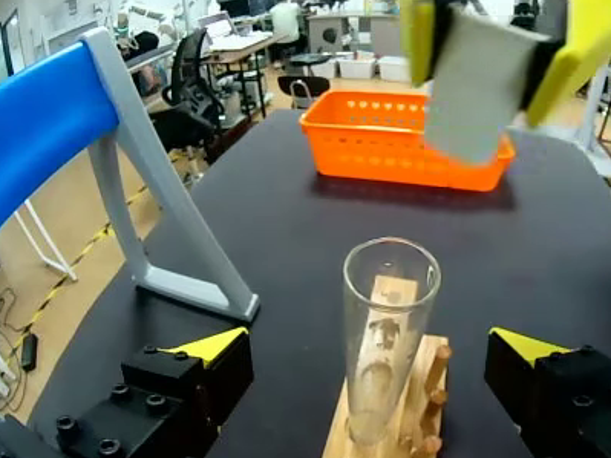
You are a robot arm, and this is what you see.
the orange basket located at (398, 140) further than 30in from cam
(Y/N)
N
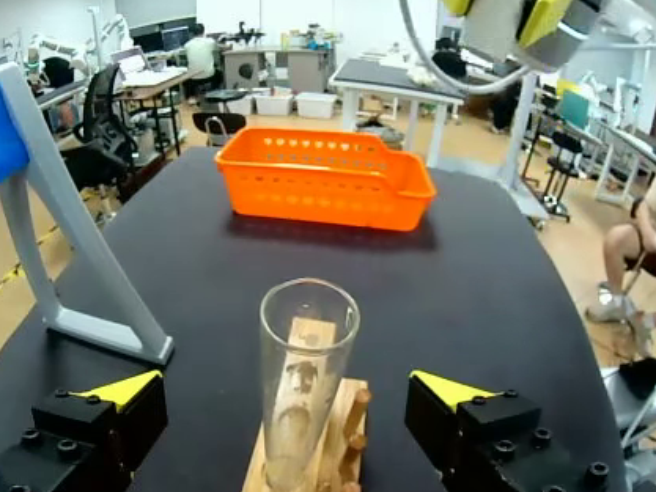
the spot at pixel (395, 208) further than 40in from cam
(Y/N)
N
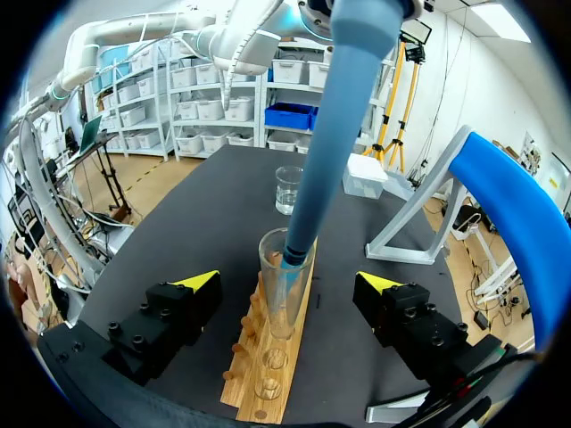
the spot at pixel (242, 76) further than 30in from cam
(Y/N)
Y
